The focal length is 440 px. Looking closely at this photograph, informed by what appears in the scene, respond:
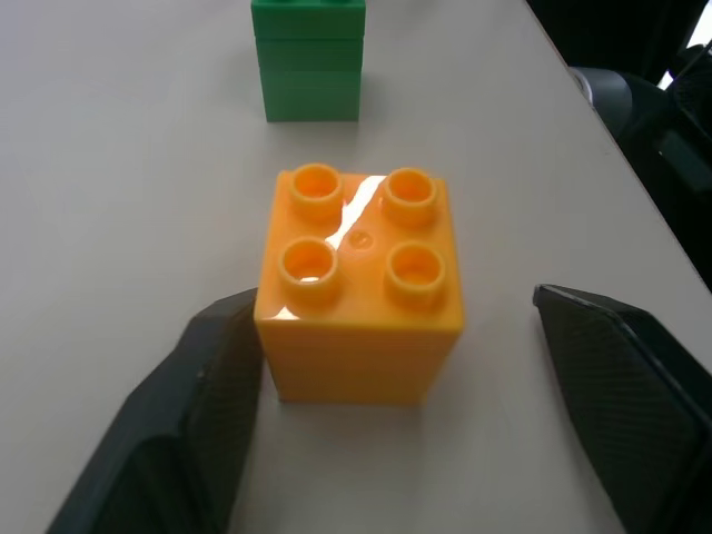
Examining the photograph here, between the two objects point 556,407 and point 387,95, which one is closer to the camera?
point 556,407

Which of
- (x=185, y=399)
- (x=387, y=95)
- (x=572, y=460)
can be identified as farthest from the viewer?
(x=387, y=95)

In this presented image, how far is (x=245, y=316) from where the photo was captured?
82mm

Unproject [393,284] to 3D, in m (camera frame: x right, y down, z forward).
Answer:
(0.006, 0.002, 0.067)

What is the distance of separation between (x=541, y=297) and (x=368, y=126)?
82 mm

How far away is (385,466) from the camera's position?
3.35 inches

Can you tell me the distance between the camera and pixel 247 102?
0.149 metres

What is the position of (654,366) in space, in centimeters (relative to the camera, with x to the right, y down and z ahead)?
(4.3, 1.4, 6.3)

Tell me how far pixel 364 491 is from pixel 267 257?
0.048 m

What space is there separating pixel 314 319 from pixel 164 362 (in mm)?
25

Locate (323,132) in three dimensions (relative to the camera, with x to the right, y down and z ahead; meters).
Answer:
(-0.011, -0.044, 0.142)

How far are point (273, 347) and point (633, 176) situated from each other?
0.423 ft

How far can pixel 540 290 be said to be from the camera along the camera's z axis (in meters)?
0.094

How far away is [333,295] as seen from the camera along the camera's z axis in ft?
0.225

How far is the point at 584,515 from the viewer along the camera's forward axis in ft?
0.265

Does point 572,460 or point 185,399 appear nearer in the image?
point 185,399

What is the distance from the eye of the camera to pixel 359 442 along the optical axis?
0.087 m

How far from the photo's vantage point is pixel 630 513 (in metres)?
0.066

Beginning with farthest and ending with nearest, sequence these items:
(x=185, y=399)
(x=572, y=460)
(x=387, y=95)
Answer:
(x=387, y=95) > (x=572, y=460) > (x=185, y=399)

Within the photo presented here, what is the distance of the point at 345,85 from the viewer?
13.4 centimetres

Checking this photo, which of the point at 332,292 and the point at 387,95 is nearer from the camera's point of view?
the point at 332,292

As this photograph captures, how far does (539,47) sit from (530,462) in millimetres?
168
